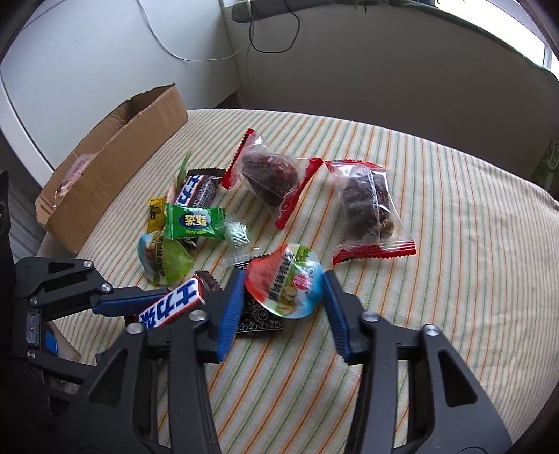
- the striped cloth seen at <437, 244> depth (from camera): 0.13m
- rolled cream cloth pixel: not found
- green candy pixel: <190, 222>
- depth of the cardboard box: 0.19m
